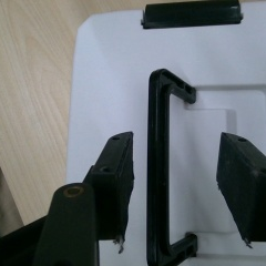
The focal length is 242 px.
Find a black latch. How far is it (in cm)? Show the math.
Location: (191, 13)
Edges: (143, 16), (241, 11)
Apparent size = √((241 − 143)² + (16 − 11)²) = 98 px
True size ≈ 6.8 cm
Distance from the camera = focal length × true size ÷ apparent size = 242 × 6.8 ÷ 98 = 16.8 cm
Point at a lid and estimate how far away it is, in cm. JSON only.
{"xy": [101, 83], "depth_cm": 17.0}
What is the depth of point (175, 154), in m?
0.16
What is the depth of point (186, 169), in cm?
15.7
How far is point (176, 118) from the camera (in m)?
0.16
